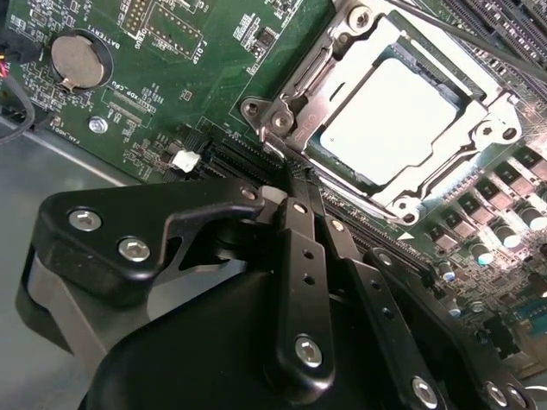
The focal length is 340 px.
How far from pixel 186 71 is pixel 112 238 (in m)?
0.090

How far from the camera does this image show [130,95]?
0.143 m

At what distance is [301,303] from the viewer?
0.073 metres

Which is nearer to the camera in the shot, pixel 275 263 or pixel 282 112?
pixel 275 263

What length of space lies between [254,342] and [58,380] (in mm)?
233

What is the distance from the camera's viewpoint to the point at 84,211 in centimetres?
7.3

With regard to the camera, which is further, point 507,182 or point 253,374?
point 507,182

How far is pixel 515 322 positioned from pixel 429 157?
137 mm

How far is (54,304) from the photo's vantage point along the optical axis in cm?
6.9

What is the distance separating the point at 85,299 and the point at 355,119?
11.1cm

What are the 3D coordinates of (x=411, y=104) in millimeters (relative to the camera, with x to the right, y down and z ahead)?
(53, -39, 131)

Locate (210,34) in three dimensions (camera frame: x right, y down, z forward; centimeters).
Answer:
(-2.4, -6.4, 12.8)

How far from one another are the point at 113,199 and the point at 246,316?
4.1 centimetres

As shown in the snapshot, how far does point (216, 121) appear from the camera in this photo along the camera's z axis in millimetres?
148

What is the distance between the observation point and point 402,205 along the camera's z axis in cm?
16.1

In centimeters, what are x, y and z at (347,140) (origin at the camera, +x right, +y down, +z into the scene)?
(3.0, -2.7, 14.1)

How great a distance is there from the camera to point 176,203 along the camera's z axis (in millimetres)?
90

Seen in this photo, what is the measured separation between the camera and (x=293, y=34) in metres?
0.127

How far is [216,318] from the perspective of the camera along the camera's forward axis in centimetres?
6.9

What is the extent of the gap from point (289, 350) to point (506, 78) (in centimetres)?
13.4

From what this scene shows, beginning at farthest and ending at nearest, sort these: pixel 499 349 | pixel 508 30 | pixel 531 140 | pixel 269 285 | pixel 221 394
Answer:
1. pixel 499 349
2. pixel 531 140
3. pixel 508 30
4. pixel 269 285
5. pixel 221 394

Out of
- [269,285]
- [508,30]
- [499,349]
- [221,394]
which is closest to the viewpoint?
[221,394]

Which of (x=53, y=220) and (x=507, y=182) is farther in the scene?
(x=507, y=182)
